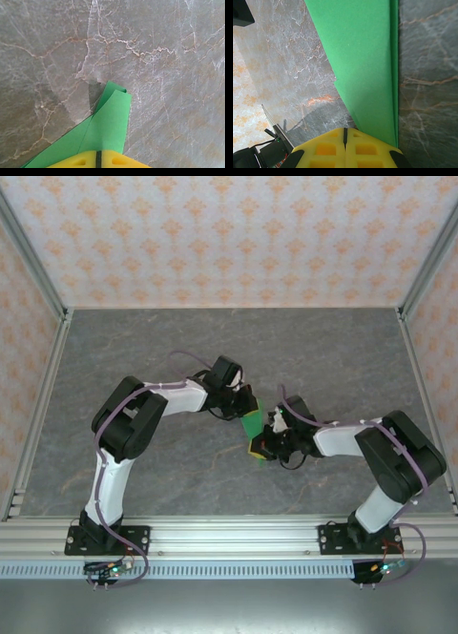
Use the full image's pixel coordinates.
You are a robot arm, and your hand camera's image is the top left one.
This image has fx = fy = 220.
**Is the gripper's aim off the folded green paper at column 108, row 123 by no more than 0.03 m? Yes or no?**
Yes

